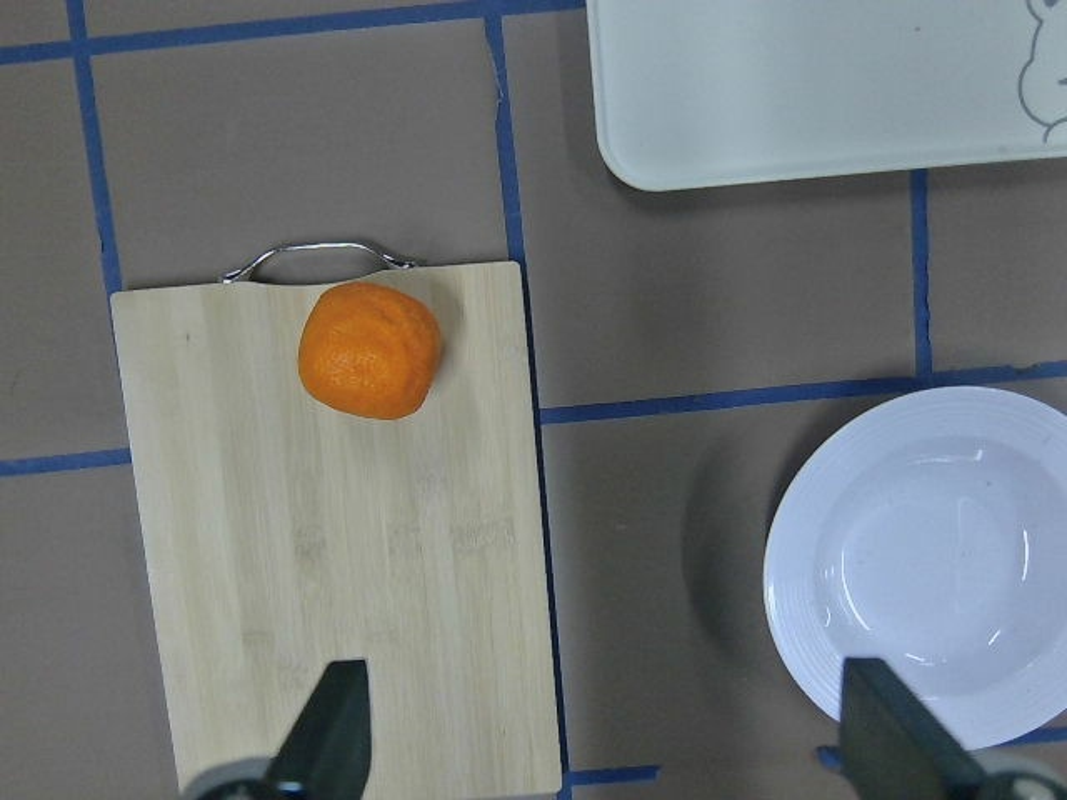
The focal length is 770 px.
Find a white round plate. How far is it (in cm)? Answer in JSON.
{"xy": [917, 545], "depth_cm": 47.7}
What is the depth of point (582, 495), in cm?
47.8
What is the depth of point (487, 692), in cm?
47.6
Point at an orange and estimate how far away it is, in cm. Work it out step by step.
Pixel: (369, 357)
Endpoints: (302, 333), (436, 367)
Span in pixels = √((436 - 302)² + (367 - 333)²) = 138 px
Real span ≈ 7.0 cm
Depth = focal length · real span / span in pixels = 770 · 7.0 / 138 = 39.1 cm
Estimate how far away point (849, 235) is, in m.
0.46
